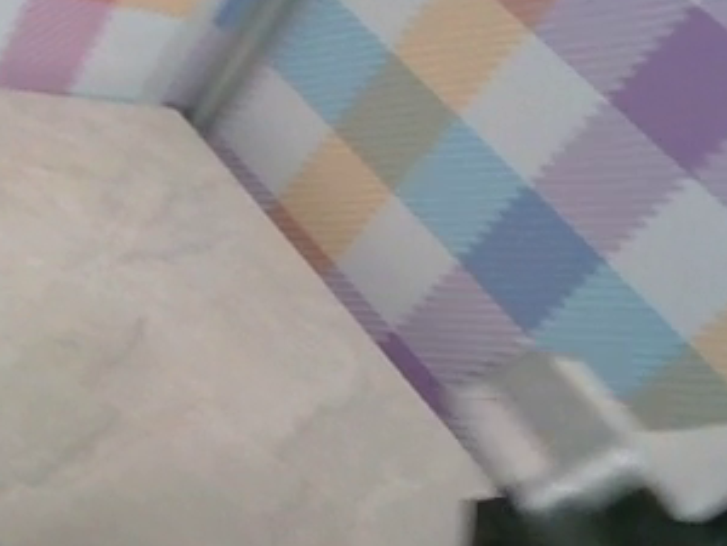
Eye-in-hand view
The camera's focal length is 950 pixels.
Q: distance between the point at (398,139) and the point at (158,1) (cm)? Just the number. 23.8
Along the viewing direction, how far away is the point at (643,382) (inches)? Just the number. 30.4
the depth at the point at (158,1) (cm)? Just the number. 80.5
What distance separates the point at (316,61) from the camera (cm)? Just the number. 90.0
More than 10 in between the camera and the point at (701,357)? Yes
